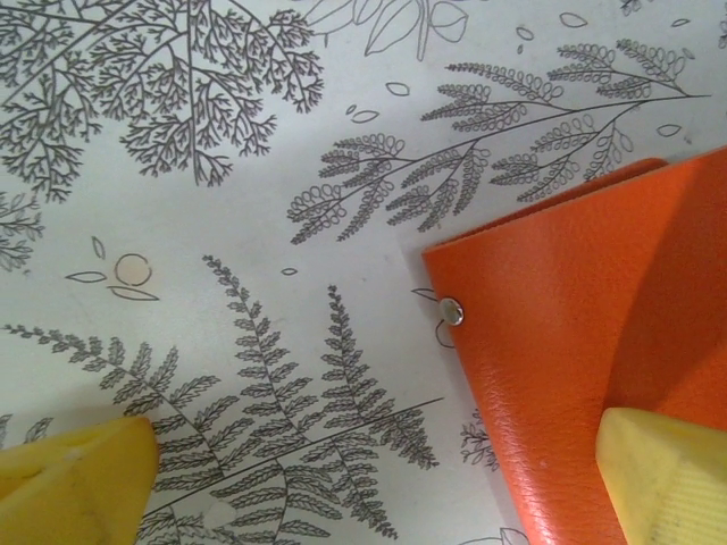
<question>What forward distance along the gripper's axis separates the fingertips from the small metal stud? Give it in millimetres. No need to be exact. Say it as you would aloud.</question>
<answer>Fourteen millimetres</answer>
<question>How much higher or lower than the tool line is the small metal stud, as seen by the wrist camera? Give it in millimetres. No need to be exact. Say it as you would aloud.</question>
<answer>Up: twenty-two millimetres</answer>
<question>To center the gripper on the small metal stud, go left or right?</question>
<answer>Right</answer>
